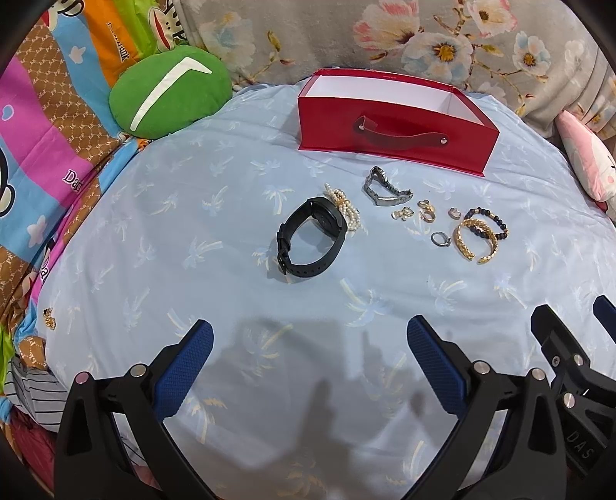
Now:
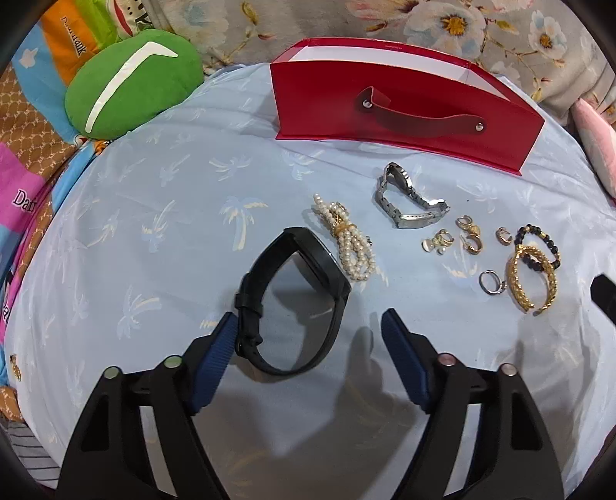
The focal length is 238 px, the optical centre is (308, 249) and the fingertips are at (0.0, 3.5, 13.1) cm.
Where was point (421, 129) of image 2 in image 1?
[398, 144]
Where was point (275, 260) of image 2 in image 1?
[300, 218]
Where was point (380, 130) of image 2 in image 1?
[369, 145]
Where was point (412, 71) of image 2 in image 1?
[394, 105]
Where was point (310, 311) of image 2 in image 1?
[320, 243]
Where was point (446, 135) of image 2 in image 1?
[417, 148]
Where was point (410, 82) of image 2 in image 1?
[391, 112]
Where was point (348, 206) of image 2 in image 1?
[345, 192]
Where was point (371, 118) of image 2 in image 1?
[364, 137]
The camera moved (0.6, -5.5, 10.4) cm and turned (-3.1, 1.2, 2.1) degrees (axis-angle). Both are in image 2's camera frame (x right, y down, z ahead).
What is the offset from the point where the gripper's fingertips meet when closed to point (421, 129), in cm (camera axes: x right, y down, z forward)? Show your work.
Same point in image 1: (398, 144)
Lens distortion: too large to triangulate
Depth ≈ 18.0 cm
Right of the camera ≈ 10.5 cm
Down from the camera ≈ -11.1 cm
From the fingertips = (right, down, depth) - fingertips = (10.5, -11.1, 18.0) - (0.0, 3.5, 13.1) = (10.5, -14.6, 4.9) cm
Between the fingers? no
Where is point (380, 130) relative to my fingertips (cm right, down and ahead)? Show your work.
Same point in image 1: (369, 145)
Lens distortion: large, but it mostly cancels out here
With the camera's turn undone = (369, 145) rotated by (3.1, -1.2, -2.1) degrees = (361, 128)
Shift in x = 361 - 380 = -19 px
Pixels from centre = 361 - 308 = 53 px
Depth = (focal length × move right - pixels from centre × move ahead) / shift = (238 × 0.6 - 53 × 10.4) / (-19) = (142.8 - 551.2) / (-19) = -408.4 / (-19) = 21.5 cm
Right of the camera ≈ 7.4 cm
Down from the camera ≈ -12.4 cm
From the fingertips = (right, down, depth) - fingertips = (7.4, -12.4, 21.5) - (0.0, 3.5, 13.1) = (7.4, -15.9, 8.4) cm
Between the fingers? no
